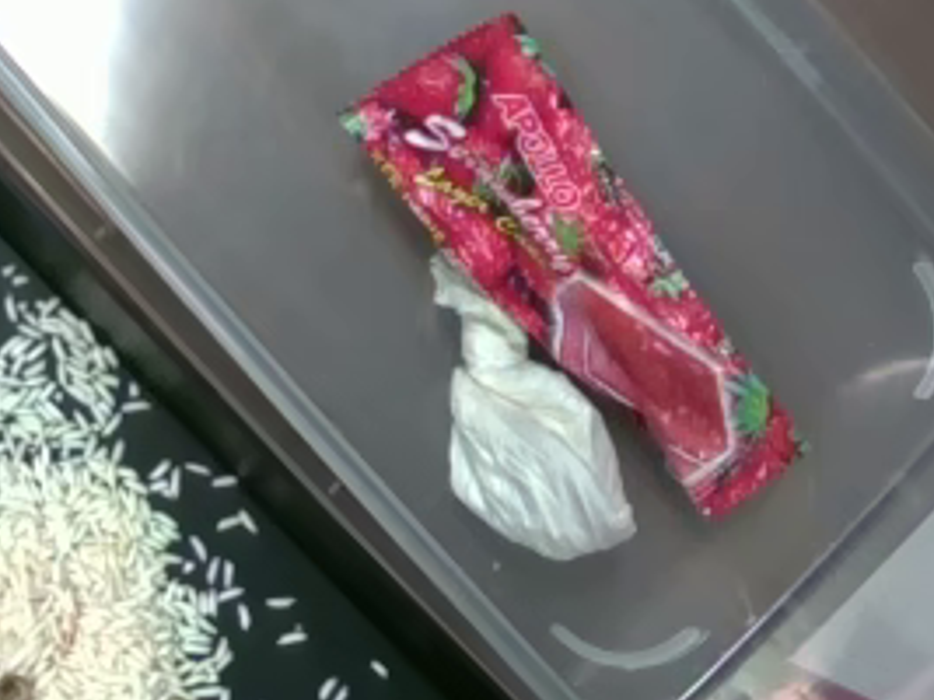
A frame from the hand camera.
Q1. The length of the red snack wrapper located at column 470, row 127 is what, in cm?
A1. 13.4

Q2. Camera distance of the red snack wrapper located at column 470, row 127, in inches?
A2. 11.0

